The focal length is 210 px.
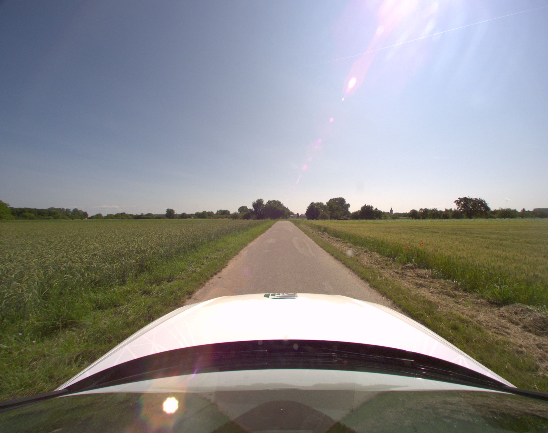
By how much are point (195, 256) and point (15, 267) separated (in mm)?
4239

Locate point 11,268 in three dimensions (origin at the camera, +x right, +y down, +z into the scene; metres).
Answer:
(-4.57, 0.90, 3.53)

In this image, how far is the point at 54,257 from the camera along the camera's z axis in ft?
14.9

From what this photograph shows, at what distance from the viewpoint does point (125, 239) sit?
27.1 feet

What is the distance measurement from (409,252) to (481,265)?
6.71ft

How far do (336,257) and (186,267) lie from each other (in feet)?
16.3

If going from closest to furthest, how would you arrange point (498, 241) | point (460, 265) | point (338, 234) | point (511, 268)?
1. point (511, 268)
2. point (460, 265)
3. point (498, 241)
4. point (338, 234)

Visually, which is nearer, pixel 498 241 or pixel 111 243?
pixel 111 243

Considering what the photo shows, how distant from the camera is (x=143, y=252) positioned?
627cm

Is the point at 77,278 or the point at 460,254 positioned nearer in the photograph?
the point at 77,278

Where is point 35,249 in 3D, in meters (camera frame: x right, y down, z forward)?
(-6.99, 0.97, 5.91)

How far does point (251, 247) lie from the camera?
1048cm

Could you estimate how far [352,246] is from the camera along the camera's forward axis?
381 inches

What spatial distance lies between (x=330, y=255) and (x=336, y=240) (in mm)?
4372

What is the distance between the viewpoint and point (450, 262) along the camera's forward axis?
4.56 metres

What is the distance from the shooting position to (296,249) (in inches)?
378

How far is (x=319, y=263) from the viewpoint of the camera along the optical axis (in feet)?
22.0

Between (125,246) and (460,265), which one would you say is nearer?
(460,265)

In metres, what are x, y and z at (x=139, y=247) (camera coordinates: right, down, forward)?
(-3.93, 0.91, 5.80)

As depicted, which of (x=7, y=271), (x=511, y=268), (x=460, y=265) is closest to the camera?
(x=7, y=271)

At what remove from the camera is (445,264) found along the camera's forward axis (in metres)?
4.81

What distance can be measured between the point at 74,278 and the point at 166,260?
2.31 m

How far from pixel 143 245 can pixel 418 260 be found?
323 inches
